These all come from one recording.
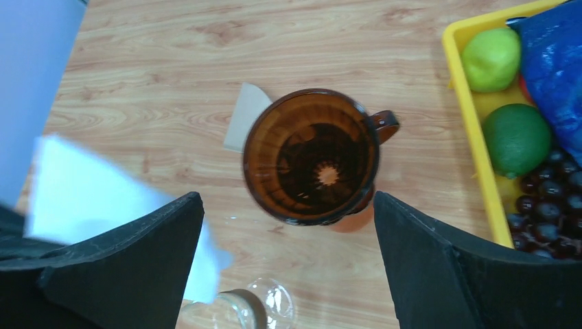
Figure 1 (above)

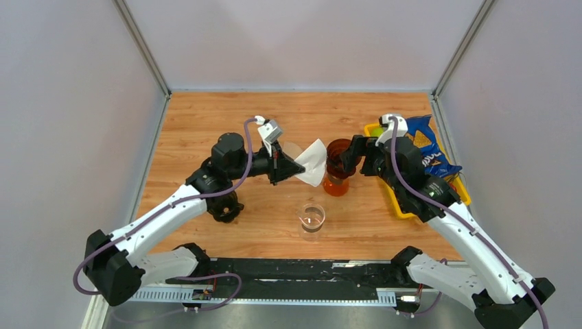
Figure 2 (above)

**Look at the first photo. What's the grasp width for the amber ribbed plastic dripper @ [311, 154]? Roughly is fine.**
10 centimeters

